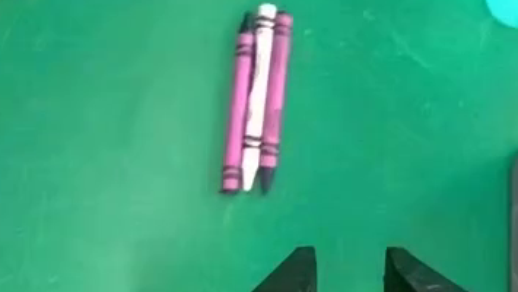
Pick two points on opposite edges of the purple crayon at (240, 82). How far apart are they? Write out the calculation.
Real span ≈ 9.1 cm
Opposite edges: (230, 193), (247, 13)
Apparent span = √((247 − 230)² + (193 − 13)²) = 181 px
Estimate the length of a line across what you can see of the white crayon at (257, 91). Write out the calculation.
Real span ≈ 9.2 cm
Opposite edges: (246, 190), (267, 5)
Apparent span = √((267 − 246)² + (190 − 5)²) = 186 px
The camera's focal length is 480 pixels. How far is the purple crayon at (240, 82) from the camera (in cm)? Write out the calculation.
Depth = focal length × real span ÷ apparent span = 480 × 9.1 ÷ 181 = 24.1 cm
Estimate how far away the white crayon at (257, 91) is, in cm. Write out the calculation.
Depth = focal length × real span ÷ apparent span = 480 × 9.2 ÷ 186 = 23.7 cm
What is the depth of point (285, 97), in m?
0.241
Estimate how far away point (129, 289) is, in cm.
22.0
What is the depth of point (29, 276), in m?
0.213
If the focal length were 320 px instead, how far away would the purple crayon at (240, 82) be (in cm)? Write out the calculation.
Depth = focal length × real span ÷ apparent span = 320 × 9.1 ÷ 181 = 16.1 cm
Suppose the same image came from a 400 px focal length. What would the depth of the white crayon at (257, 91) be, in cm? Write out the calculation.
Depth = focal length × real span ÷ apparent span = 400 × 9.2 ÷ 186 = 19.8 cm
